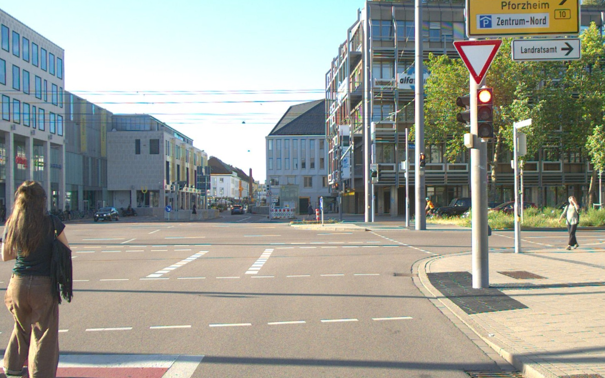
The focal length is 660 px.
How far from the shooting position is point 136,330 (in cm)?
771

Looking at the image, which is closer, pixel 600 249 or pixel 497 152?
pixel 600 249

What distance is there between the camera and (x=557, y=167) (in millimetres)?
67685

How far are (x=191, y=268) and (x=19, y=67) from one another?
68324 millimetres

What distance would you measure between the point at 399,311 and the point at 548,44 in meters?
5.23

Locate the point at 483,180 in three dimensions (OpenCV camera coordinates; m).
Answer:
(18.68, -0.83, 67.03)

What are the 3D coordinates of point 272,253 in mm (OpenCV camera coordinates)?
(-837, 1728, 18381)

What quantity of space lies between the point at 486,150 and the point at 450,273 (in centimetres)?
6251

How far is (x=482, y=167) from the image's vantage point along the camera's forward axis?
6721 cm

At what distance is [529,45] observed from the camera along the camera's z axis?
1089 cm

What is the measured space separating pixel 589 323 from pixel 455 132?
180ft

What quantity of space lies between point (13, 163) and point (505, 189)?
5323 cm

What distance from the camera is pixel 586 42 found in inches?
424

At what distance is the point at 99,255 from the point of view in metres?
18.5

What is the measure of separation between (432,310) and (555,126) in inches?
2124

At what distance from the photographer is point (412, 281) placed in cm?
1227

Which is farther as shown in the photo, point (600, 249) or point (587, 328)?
point (600, 249)

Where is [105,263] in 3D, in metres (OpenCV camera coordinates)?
(-4.69, 1.70, 15.95)

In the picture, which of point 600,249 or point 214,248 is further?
point 214,248

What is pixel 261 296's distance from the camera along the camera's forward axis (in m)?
10.4

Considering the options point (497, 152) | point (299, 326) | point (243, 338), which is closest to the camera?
point (243, 338)

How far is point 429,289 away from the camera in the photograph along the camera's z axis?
1117 centimetres

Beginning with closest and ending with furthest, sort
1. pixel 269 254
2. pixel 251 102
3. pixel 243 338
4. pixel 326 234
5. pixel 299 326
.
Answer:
pixel 243 338, pixel 299 326, pixel 269 254, pixel 326 234, pixel 251 102
